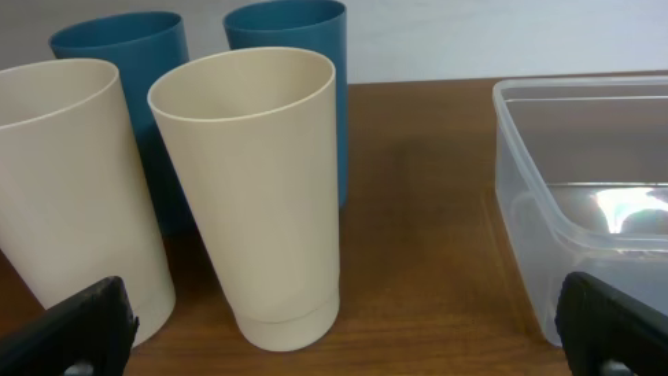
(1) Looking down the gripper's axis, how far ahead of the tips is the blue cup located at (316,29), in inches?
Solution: I'd say 9in.
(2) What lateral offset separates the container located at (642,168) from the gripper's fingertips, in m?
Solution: 0.25m to the right, approximately.
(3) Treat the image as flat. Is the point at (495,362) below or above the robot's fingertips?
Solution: The point at (495,362) appears below the robot's fingertips in the image.
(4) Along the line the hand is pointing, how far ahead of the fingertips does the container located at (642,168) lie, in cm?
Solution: Roughly 26cm.
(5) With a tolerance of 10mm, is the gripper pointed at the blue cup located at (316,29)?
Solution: No.
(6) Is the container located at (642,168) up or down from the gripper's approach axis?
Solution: The gripper should go down.
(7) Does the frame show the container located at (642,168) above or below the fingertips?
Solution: In the frame, the container located at (642,168) is above the fingertips.
